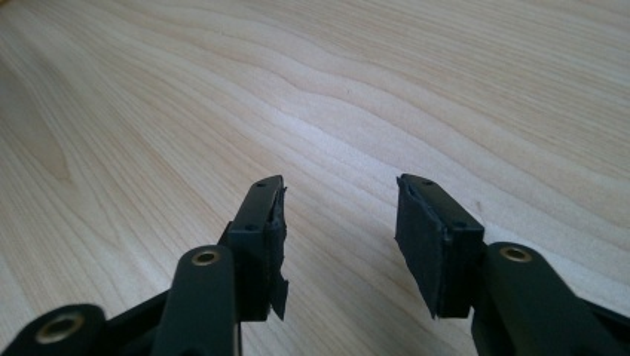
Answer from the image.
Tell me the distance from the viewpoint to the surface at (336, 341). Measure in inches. Depth: 4.2 inches.
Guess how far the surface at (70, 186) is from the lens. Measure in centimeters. It's 15.4 centimeters away.
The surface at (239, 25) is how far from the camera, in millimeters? Looks like 191 millimeters.
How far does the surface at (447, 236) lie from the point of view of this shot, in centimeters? Somewhere near 6.7 centimeters.
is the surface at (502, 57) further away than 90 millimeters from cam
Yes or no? yes
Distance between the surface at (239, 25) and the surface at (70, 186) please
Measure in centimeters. Close to 12.5 centimeters.
